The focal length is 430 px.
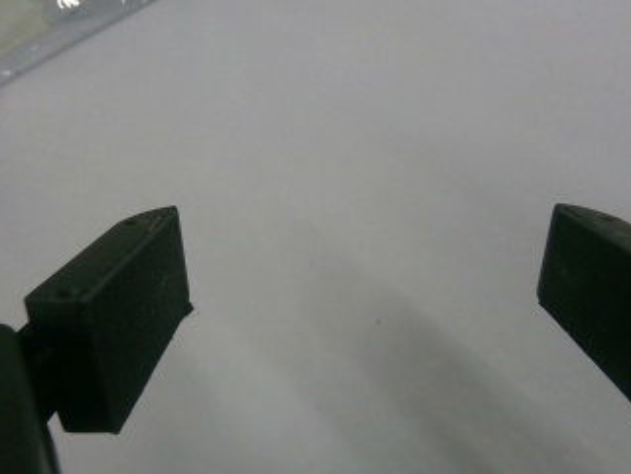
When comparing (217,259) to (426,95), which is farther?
(426,95)

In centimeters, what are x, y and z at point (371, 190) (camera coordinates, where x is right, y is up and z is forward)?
(2.3, 1.9, 17.6)

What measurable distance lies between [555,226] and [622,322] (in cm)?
2.5

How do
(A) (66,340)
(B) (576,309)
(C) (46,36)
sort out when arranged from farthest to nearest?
(C) (46,36) > (B) (576,309) > (A) (66,340)

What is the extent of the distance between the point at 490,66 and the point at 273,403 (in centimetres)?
18.4

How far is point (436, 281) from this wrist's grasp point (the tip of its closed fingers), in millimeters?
49

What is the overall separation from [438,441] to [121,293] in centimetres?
9.9

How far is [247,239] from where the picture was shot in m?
0.17

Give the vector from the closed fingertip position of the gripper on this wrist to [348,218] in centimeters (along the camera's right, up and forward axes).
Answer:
(0.0, 1.4, 5.8)

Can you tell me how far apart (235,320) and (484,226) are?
98 millimetres

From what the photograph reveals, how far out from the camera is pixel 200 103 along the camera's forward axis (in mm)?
221

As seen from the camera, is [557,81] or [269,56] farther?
[269,56]

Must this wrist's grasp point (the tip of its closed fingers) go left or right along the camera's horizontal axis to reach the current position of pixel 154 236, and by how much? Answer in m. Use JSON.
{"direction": "left", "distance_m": 0.045}

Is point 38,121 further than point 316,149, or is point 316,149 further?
point 38,121

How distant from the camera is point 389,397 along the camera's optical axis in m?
0.13

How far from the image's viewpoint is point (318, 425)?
0.13 meters

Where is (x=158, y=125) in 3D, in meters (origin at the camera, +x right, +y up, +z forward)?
(-0.078, 0.056, 0.217)

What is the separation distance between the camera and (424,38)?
0.23 metres

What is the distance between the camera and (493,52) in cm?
21.3

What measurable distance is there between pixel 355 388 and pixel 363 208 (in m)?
0.07

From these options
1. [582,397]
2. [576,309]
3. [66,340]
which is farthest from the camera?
[582,397]

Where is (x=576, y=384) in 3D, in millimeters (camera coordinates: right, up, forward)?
(79, -44, 126)

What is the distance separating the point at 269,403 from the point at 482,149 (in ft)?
0.43

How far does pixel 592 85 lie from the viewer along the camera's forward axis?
0.19 m

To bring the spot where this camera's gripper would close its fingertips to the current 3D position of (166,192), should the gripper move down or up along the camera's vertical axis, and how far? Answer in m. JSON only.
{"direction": "up", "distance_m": 0.026}

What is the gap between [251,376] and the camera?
0.468 ft

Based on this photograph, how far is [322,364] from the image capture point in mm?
140
